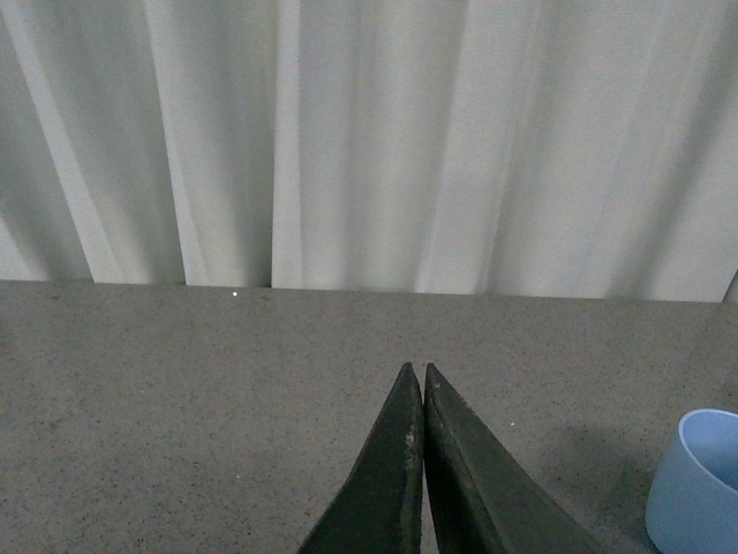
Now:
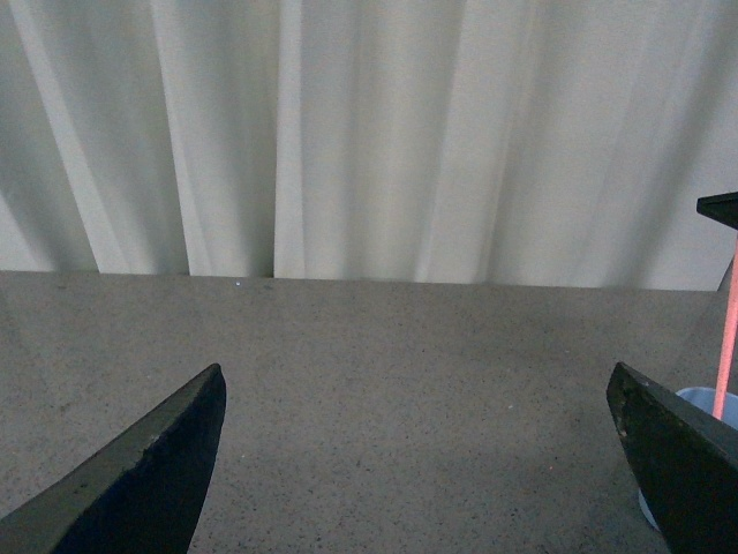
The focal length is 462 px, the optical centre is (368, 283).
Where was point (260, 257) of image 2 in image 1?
[257, 266]
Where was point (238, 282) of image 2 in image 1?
[234, 292]
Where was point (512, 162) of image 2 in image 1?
[514, 171]
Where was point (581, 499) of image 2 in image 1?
[586, 522]
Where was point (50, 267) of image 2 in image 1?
[43, 276]
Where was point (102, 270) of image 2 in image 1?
[96, 280]
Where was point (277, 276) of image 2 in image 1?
[275, 286]
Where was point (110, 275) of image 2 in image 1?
[104, 285]
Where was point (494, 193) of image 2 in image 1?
[495, 202]
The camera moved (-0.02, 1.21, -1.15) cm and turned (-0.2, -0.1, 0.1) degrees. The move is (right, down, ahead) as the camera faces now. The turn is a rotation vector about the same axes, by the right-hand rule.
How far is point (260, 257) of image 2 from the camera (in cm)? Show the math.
Same point in image 1: (257, 266)
Lens distortion: small
Without the rotation = (257, 266) rotated by (0.2, 0.1, -0.1) degrees = (258, 265)
Shift in y = 265 - 257 = 8 px, too small to triangulate
Depth by eye ≈ 68.0 cm
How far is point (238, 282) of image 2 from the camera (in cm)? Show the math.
Same point in image 1: (234, 292)
Lens distortion: small
Without the rotation = (234, 292) rotated by (0.2, 0.1, -0.1) degrees = (235, 291)
Shift in y = 291 - 282 = 9 px, too small to triangulate
Depth by eye ≈ 66.5 cm
